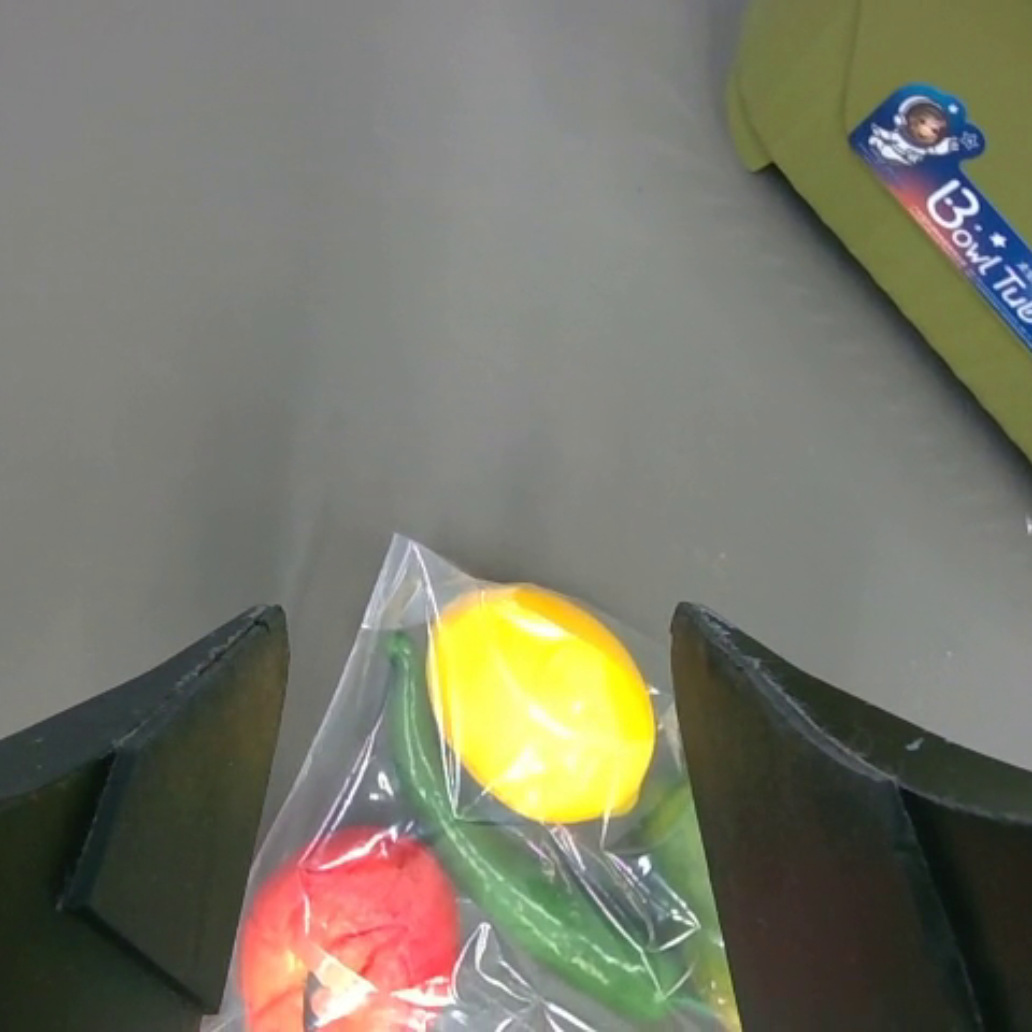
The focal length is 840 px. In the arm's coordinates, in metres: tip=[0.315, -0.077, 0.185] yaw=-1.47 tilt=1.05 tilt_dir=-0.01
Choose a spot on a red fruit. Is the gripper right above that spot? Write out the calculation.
Red fruit: pixel (357, 914)
Where the gripper would land: (397, 646)
Error right in the picture ~ -0.014 m
Error up in the picture ~ -0.081 m
Picture right, in the arm's axes = (cos(yaw), sin(yaw)) = (cos(-1.47), sin(-1.47)) = (0.101, -0.995)
Picture up, in the arm's axes = (-sin(yaw), cos(yaw)) = (0.995, 0.101)
Move = error right * picture right + error up * picture up = -0.014 * (0.101, -0.995) + (-0.081) * (0.995, 0.101) = (-0.082, 0.006) m
New position = tip + move = (0.315, -0.077) + (-0.082, 0.006) = (0.233, -0.071) m
Length of the move = sqrt((-0.082)**2 + 0.006**2) = 0.082 m
Lined up (within 0.02 m)? 0.082 >= 0.02, so no
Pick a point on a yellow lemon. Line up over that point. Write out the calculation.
Yellow lemon: pixel (538, 697)
Where the gripper would land: (397, 646)
Error right in the picture ~ 0.040 m
Error up in the picture ~ -0.016 m
Picture right, in the arm's axes = (cos(yaw), sin(yaw)) = (cos(-1.47), sin(-1.47)) = (0.101, -0.995)
Picture up, in the arm's axes = (-sin(yaw), cos(yaw)) = (0.995, 0.101)
Move = error right * picture right + error up * picture up = 0.040 * (0.101, -0.995) + (-0.016) * (0.995, 0.101) = (-0.012, -0.041) m
New position = tip + move = (0.315, -0.077) + (-0.012, -0.041) = (0.303, -0.118) m
Length of the move = sqrt((-0.012)**2 + (-0.041)**2) = 0.043 m
Lined up before moving (within 0.02 m)? 0.043 >= 0.02, so no
